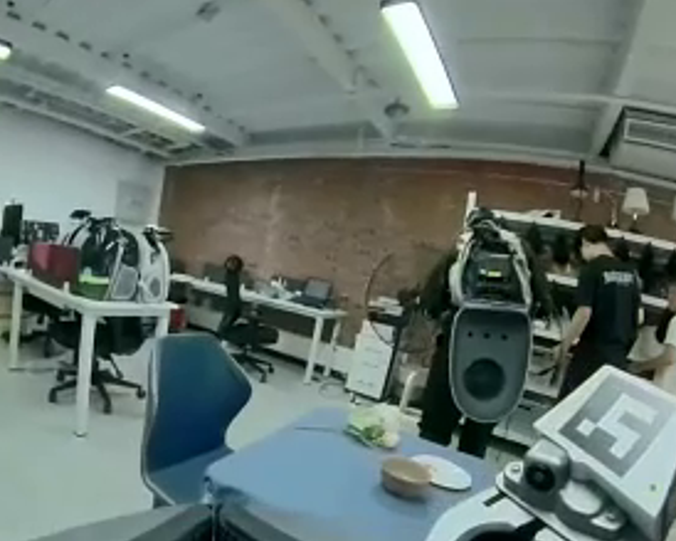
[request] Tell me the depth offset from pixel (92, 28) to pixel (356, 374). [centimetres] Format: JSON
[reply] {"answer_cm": 125}
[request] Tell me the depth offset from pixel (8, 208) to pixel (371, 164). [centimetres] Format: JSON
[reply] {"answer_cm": 223}
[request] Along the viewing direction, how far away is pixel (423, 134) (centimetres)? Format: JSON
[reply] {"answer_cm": 441}
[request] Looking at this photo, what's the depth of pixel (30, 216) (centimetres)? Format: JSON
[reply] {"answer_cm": 393}
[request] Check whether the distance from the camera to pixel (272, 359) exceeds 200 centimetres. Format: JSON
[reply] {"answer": true}
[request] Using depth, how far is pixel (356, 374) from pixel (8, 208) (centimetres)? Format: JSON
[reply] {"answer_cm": 371}
